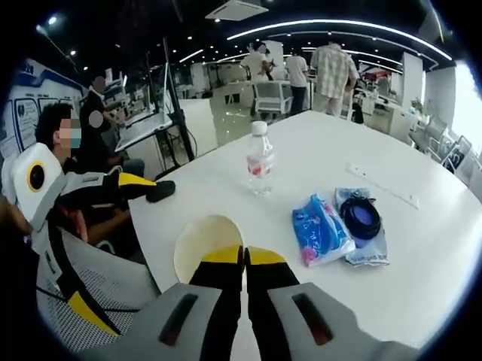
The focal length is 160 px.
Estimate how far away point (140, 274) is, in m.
0.217
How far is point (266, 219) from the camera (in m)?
0.330
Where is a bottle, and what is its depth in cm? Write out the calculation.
Position in the image: (260, 157)
Endpoints: (247, 157), (273, 157)
Size in the image = 273 - 247 = 26 px
Real size ≈ 5.6 cm
Depth = focal length · real size / size in the image = 160 · 5.6 / 26 = 34.5 cm
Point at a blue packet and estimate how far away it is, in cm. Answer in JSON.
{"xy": [324, 237], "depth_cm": 24.3}
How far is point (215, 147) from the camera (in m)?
2.201
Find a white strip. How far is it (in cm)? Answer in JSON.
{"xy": [201, 50], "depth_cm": 432.9}
